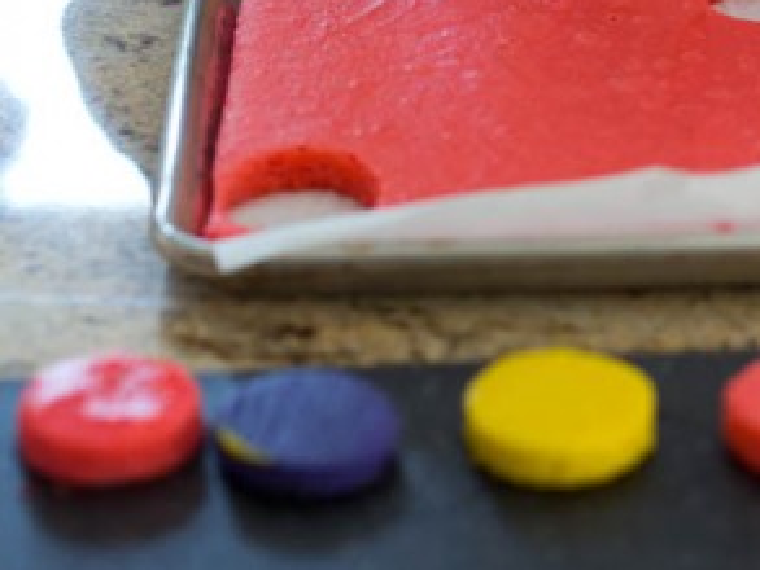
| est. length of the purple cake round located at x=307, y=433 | 2.1 in |
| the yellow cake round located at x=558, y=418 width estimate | 2.2 in |
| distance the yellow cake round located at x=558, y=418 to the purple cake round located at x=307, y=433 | 2.9 in |
